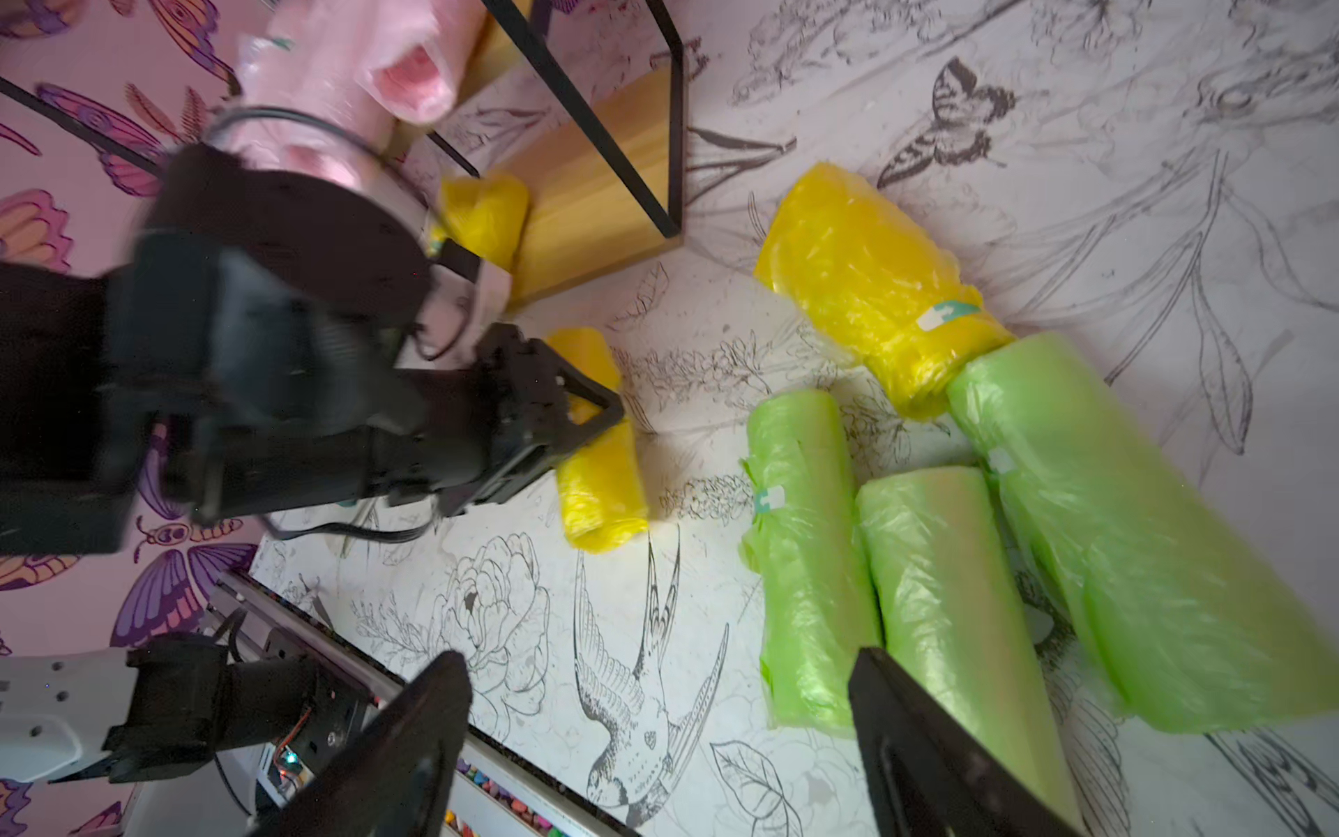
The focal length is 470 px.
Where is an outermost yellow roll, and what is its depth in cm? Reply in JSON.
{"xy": [848, 257], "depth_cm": 24.0}
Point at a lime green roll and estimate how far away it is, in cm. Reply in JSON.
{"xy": [1206, 643], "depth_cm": 14.9}
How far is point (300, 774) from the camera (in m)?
0.408
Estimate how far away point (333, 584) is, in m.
0.492
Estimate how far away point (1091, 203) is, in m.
0.239
